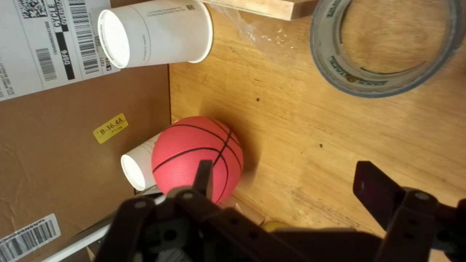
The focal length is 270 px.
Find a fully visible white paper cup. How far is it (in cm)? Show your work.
Position in the image: (156, 34)
Edges: (99, 37), (213, 29)
Size in pixels = √((213 − 99)² + (37 − 29)²) = 114 px
True size ≈ 13.0 cm
Depth = focal length × true size ÷ size in pixels = 270 × 13.0 ÷ 114 = 30.8 cm
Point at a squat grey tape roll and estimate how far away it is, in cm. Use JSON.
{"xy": [326, 47], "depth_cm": 21.3}
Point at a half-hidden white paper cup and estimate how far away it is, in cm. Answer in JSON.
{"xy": [142, 160], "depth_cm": 37.4}
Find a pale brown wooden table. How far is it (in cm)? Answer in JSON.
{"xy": [291, 116], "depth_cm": 30.4}
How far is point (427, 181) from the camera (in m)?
0.237
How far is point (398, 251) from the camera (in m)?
0.075
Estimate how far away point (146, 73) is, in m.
0.386
